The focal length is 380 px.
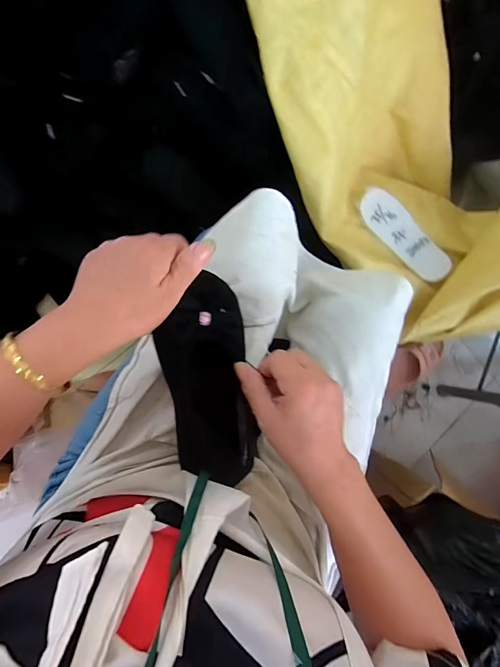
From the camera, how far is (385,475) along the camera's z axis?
72.1 centimetres

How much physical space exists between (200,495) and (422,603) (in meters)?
0.22

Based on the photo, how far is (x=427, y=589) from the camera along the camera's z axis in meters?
0.34

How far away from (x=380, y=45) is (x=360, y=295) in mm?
467

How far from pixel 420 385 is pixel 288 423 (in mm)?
753

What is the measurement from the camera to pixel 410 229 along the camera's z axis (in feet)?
2.17

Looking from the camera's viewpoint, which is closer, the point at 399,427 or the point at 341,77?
the point at 341,77

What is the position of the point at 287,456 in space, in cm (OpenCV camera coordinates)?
(3.3, 10.8, 33.3)

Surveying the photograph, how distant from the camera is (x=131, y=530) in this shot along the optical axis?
9.71 inches

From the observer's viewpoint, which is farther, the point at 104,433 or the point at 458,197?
the point at 458,197

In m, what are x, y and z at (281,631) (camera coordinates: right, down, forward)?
(0.019, 0.183, 0.232)

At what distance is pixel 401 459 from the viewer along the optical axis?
0.94 metres

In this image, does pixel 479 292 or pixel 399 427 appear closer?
pixel 479 292

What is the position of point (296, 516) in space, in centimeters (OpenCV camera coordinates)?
(5.3, 20.9, 43.1)

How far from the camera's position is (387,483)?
700mm

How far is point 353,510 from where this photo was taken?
0.33 m

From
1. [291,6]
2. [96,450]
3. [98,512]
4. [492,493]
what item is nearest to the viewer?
[98,512]

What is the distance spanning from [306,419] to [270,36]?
512 millimetres

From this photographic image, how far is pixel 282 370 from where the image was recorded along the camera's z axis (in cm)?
33.6

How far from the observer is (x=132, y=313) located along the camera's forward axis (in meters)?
0.29

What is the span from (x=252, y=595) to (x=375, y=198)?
0.63 m

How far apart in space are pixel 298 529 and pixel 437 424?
67.3 cm

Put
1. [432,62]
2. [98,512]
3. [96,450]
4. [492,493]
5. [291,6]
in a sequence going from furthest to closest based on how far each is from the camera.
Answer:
1. [492,493]
2. [432,62]
3. [291,6]
4. [96,450]
5. [98,512]
